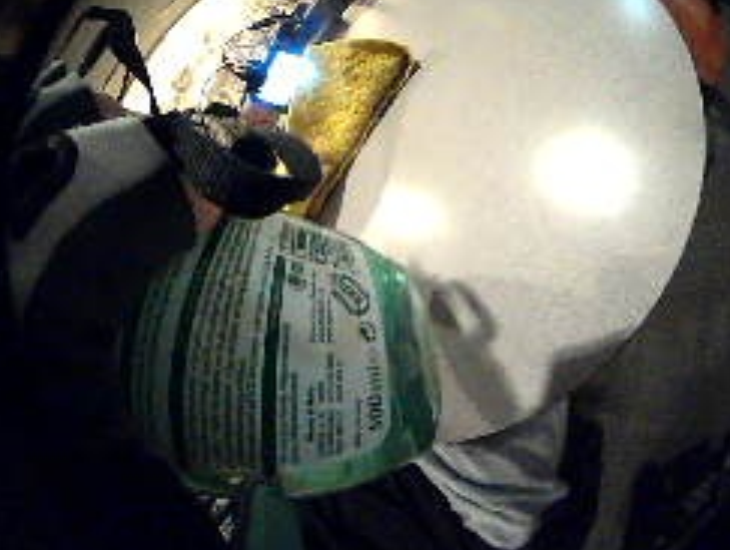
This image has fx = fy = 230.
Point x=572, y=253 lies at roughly 6.4 cm from the camera.
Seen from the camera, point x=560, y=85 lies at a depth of 5.4 cm.
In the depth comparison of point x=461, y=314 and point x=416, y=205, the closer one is point x=461, y=314.
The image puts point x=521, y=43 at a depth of 6.3 cm.
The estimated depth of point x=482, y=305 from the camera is 9.7 cm.
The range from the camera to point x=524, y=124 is 7.3 cm.
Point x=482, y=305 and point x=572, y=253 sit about 4.6 cm from each other.
